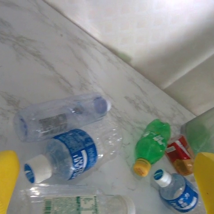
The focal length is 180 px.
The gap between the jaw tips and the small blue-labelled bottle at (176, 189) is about 0.31 meters.
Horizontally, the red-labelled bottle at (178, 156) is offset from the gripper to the right.
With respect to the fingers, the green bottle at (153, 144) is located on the right.
